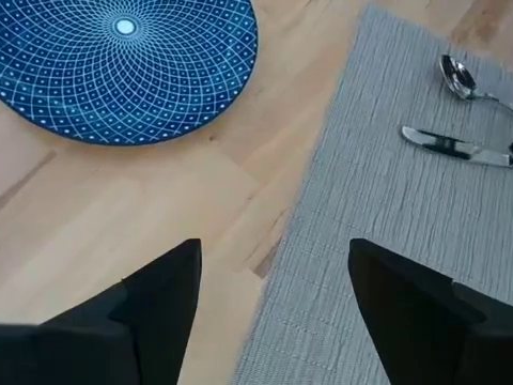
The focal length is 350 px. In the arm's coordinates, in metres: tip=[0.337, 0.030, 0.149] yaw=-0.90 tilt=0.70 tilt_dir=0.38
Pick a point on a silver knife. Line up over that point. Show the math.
Silver knife: pixel (442, 144)
Going straight down, the gripper lands at: (210, 286)
Offset right in the image: about 0.220 m
Offset up in the image: about 0.133 m
Image right, in the arm's axes = (cos(yaw), sin(yaw)) = (cos(-0.90), sin(-0.90)) = (0.622, -0.783)
Image up, in the arm's axes = (-sin(yaw), cos(yaw)) = (0.783, 0.622)
Move = offset right * image right + offset up * image up = 0.220 * (0.622, -0.783) + 0.133 * (0.783, 0.622) = (0.241, -0.090) m
New position = tip + move = (0.337, 0.030) + (0.241, -0.090) = (0.578, -0.060) m
Distance to move = sqrt(0.241^2 + (-0.090)^2) = 0.257 m
Lined up before moving (within 0.02 m)? 0.257 >= 0.02, so no
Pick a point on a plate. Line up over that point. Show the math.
Plate: pixel (120, 73)
Going straight down, the gripper lands at: (210, 286)
Offset right in the image: about -0.080 m
Offset up in the image: about 0.165 m
Image right, in the arm's axes = (cos(yaw), sin(yaw)) = (cos(-0.90), sin(-0.90)) = (0.622, -0.783)
Image up, in the arm's axes = (-sin(yaw), cos(yaw)) = (0.783, 0.622)
Move = offset right * image right + offset up * image up = -0.080 * (0.622, -0.783) + 0.165 * (0.783, 0.622) = (0.079, 0.165) m
New position = tip + move = (0.337, 0.030) + (0.079, 0.165) = (0.416, 0.195) m
Distance to move = sqrt(0.079^2 + 0.165^2) = 0.183 m
Lined up before moving (within 0.02 m)? 0.183 >= 0.02, so no
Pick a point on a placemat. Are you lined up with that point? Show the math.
Placemat: pixel (460, 214)
Going straight down, the gripper lands at: (210, 286)
Offset right in the image: about 0.227 m
Offset up in the image: about 0.065 m
Image right, in the arm's axes = (cos(yaw), sin(yaw)) = (cos(-0.90), sin(-0.90)) = (0.622, -0.783)
Image up, in the arm's axes = (-sin(yaw), cos(yaw)) = (0.783, 0.622)
Move = offset right * image right + offset up * image up = 0.227 * (0.622, -0.783) + 0.065 * (0.783, 0.622) = (0.192, -0.137) m
New position = tip + move = (0.337, 0.030) + (0.192, -0.137) = (0.529, -0.107) m
Distance to move = sqrt(0.192^2 + (-0.137)^2) = 0.236 m
Lined up (within 0.02 m)? 0.236 >= 0.02, so no
